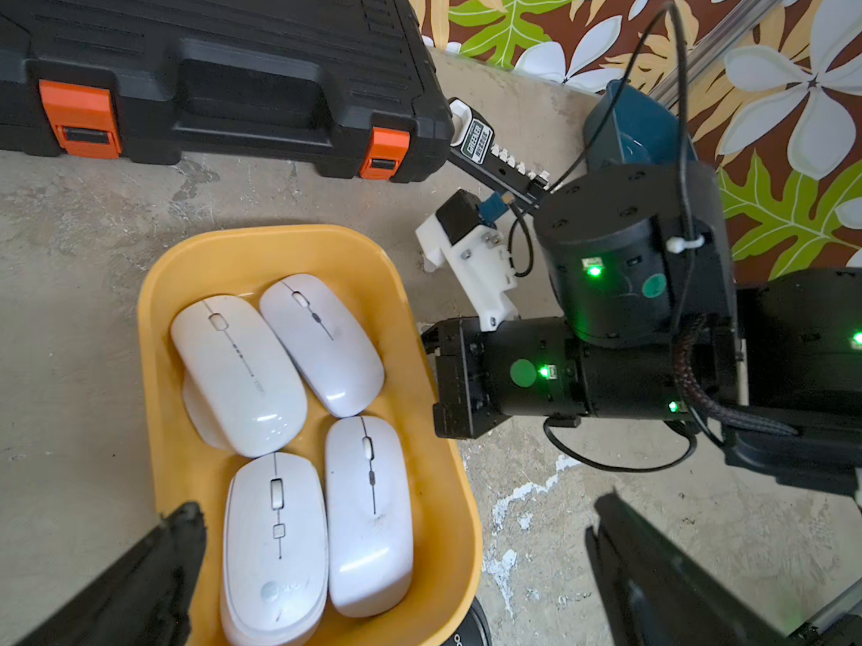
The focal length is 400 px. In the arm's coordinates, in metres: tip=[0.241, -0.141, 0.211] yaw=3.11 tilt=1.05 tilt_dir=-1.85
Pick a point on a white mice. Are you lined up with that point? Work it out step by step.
White mice: pixel (365, 473)
Going straight down, the gripper lands at: (296, 535)
Offset right in the picture ≈ 0.038 m
Offset up in the picture ≈ 0.032 m
Picture right, in the arm's axes = (cos(yaw), sin(yaw)) = (cos(3.11), sin(3.11)) = (-1.000, 0.032)
Picture up, in the arm's axes = (-sin(yaw), cos(yaw)) = (-0.032, -1.000)
Move = offset right · picture right + offset up · picture up = 0.038 · (-1.000, 0.032) + 0.032 · (-0.032, -1.000) = (-0.039, -0.031) m
Target = tip + move = (0.241, -0.141) + (-0.039, -0.031) = (0.202, -0.172) m
Length of the move = √((-0.039)² + (-0.031)²) = 0.050 m
Lined up (within 0.02 m)? 0.050 ≥ 0.02, so no
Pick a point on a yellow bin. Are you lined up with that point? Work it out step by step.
Yellow bin: pixel (226, 262)
Going straight down, the gripper lands at: (296, 535)
Offset right in the picture ≈ -0.066 m
Offset up in the picture ≈ 0.151 m
Picture right, in the arm's axes = (cos(yaw), sin(yaw)) = (cos(3.11), sin(3.11)) = (-1.000, 0.032)
Picture up, in the arm's axes = (-sin(yaw), cos(yaw)) = (-0.032, -1.000)
Move = offset right · picture right + offset up · picture up = -0.066 · (-1.000, 0.032) + 0.151 · (-0.032, -1.000) = (0.061, -0.153) m
Target = tip + move = (0.241, -0.141) + (0.061, -0.153) = (0.302, -0.294) m
Length of the move = √(0.061² + (-0.153)²) = 0.165 m
Lined up (within 0.02 m)? 0.165 ≥ 0.02, so no
